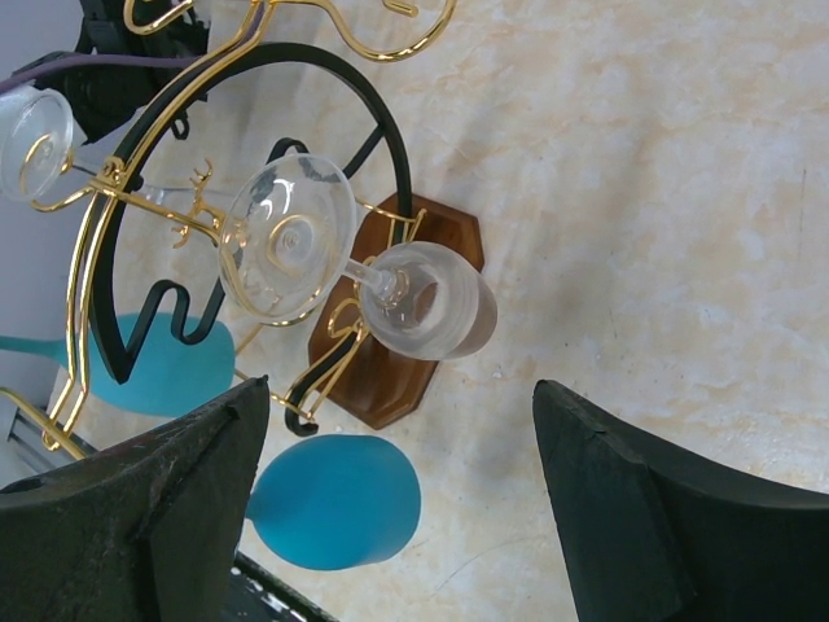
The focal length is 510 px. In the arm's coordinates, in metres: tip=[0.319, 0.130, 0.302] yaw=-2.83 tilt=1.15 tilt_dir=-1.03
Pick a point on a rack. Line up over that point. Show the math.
Rack: pixel (398, 384)
Where the gripper would land: (574, 414)
Offset right in the image ≈ -0.151 m
Offset up in the image ≈ 0.028 m
Image right, in the arm's axes = (cos(yaw), sin(yaw)) = (cos(-2.83), sin(-2.83)) = (-0.952, -0.307)
Image up, in the arm's axes = (-sin(yaw), cos(yaw)) = (0.307, -0.952)
Move = offset right × image right + offset up × image up = -0.151 × (-0.952, -0.307) + 0.028 × (0.307, -0.952) = (0.152, 0.020) m
New position = tip + move = (0.319, 0.130) + (0.152, 0.020) = (0.471, 0.150) m
Length of the move = √(0.152² + 0.020²) = 0.153 m
Lined up before the move (within 0.02 m)? 0.153 ≥ 0.02, so no
